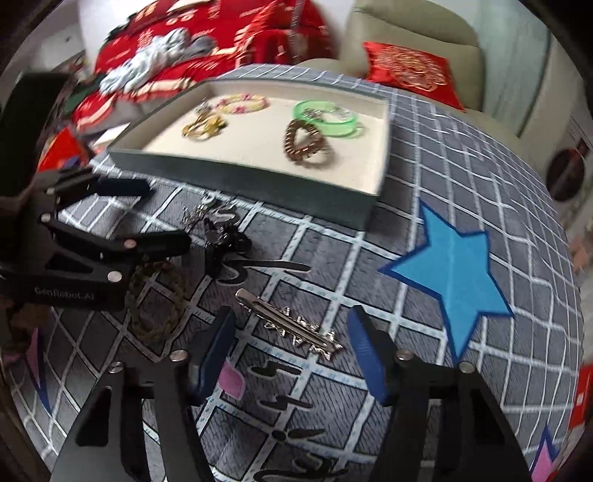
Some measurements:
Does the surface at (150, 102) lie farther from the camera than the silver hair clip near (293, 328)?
yes
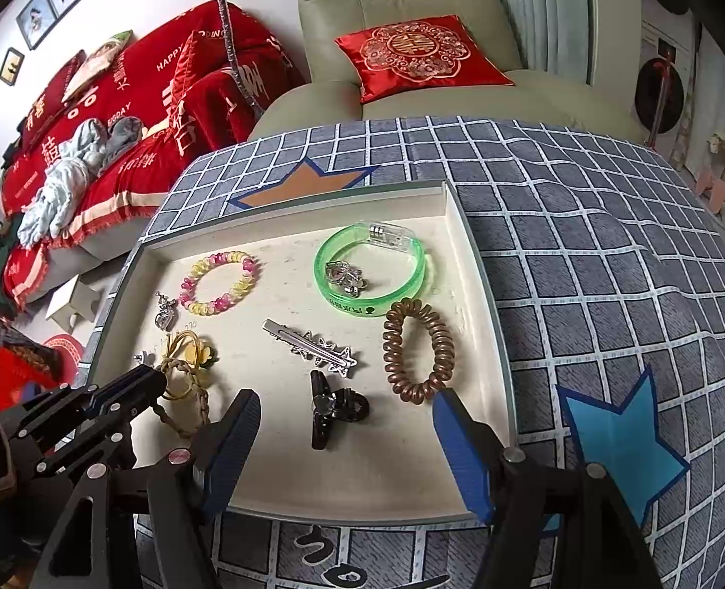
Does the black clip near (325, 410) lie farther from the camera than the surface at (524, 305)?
no
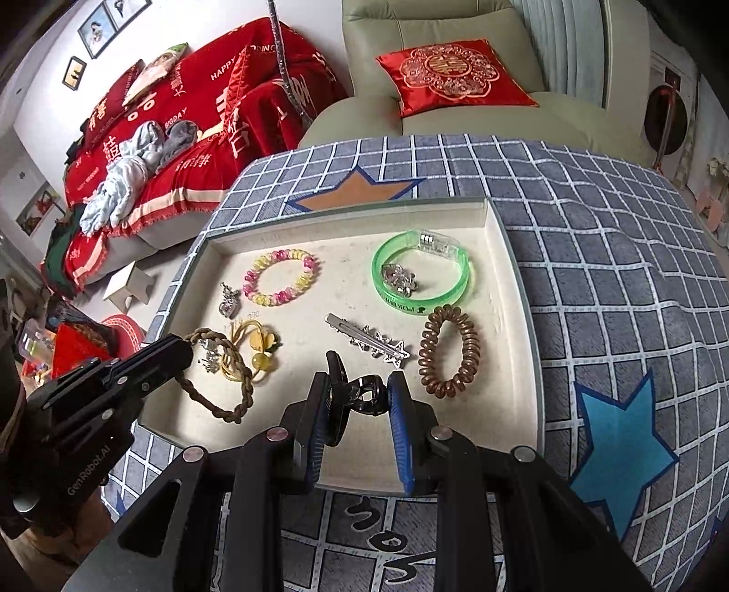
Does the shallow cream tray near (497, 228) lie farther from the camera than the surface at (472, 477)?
yes
